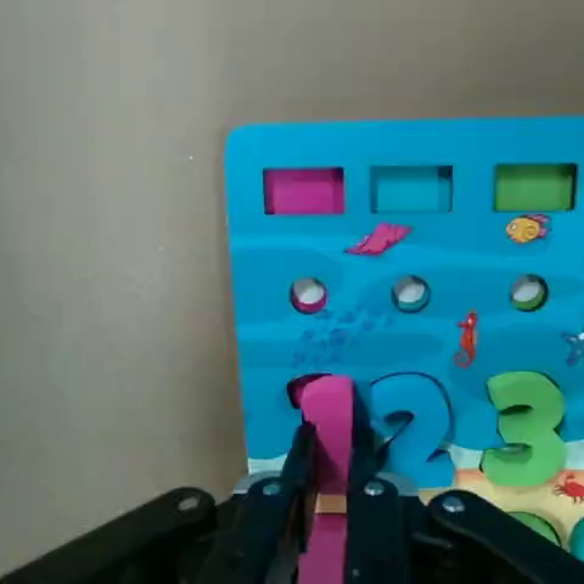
Which way must the camera pan, right or left, for the printed pink fish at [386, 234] to arrive at the middle of the frame?
=> Right
Suppose you stand behind the camera facing the same way. Which shoulder, left or right, is the printed pink fish closer to?
=> Right
